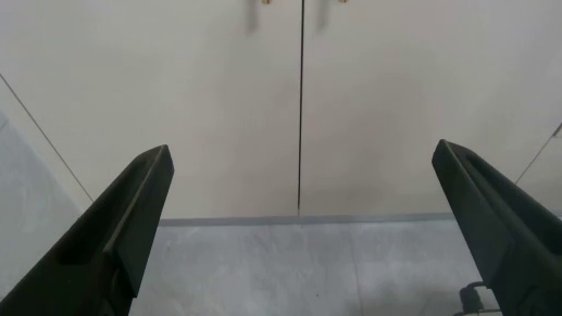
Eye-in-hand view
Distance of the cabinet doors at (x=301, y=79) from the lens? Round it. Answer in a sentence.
The z-distance from the camera to the cabinet doors at (x=301, y=79) is 44 cm.
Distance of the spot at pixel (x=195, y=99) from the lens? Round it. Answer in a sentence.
The z-distance from the camera to the spot at pixel (x=195, y=99) is 46 cm.
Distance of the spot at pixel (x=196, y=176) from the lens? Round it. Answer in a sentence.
The z-distance from the camera to the spot at pixel (x=196, y=176) is 57 cm.
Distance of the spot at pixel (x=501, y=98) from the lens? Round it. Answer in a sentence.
The z-distance from the camera to the spot at pixel (x=501, y=98) is 47 cm.
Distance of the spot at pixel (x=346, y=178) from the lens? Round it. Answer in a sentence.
The z-distance from the camera to the spot at pixel (x=346, y=178) is 58 cm.
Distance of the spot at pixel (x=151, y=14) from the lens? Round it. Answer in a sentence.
The z-distance from the camera to the spot at pixel (x=151, y=14) is 38 cm.
